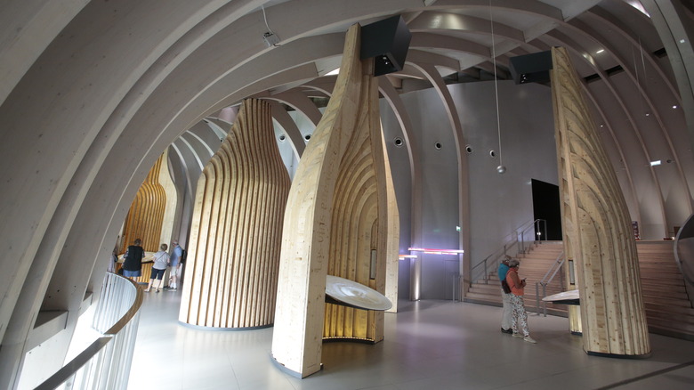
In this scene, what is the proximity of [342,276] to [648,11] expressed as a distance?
6697 mm

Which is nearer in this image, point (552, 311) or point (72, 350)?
point (72, 350)

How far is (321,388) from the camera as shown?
3.93 metres

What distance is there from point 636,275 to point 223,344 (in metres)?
6.68

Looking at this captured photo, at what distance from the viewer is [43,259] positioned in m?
2.22

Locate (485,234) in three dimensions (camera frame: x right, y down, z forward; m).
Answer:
(5.18, 1.48, 12.95)

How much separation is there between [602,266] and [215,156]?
7091 mm

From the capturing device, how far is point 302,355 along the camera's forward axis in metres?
4.18

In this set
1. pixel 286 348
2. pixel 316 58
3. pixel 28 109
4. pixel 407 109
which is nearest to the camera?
pixel 28 109

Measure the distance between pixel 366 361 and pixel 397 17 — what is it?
17.1ft

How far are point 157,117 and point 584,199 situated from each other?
6.36 metres

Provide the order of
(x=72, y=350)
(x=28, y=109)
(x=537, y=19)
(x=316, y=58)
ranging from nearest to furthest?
(x=28, y=109) → (x=72, y=350) → (x=316, y=58) → (x=537, y=19)

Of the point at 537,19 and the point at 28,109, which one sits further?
the point at 537,19

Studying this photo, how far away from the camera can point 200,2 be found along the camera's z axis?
2.63 meters

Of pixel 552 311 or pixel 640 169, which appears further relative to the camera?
pixel 640 169

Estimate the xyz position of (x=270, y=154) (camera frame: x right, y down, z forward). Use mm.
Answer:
(-1640, -873, 7461)

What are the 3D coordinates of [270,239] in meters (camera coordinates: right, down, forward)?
(-1.54, 0.89, 6.99)

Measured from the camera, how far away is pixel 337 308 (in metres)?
6.19

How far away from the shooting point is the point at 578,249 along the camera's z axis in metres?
5.84

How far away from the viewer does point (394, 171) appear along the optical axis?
12.8 meters

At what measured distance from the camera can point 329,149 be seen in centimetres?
479

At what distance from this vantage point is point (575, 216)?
573cm

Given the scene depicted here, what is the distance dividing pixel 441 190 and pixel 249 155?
810 cm
